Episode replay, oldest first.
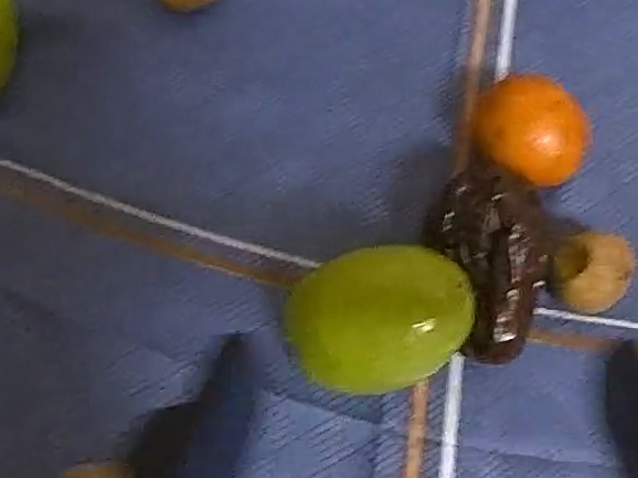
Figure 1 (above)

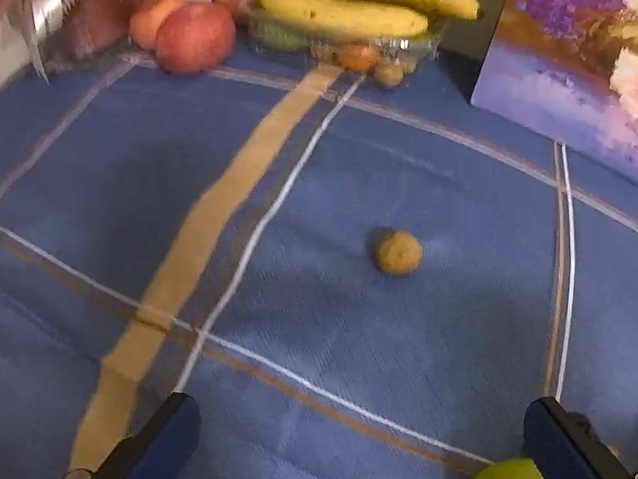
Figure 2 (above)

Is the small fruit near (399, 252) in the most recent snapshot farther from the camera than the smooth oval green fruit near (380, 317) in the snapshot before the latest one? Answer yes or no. yes
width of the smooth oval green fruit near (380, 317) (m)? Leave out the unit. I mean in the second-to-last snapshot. 0.050
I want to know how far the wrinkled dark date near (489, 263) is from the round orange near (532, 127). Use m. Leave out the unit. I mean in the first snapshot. 0.045
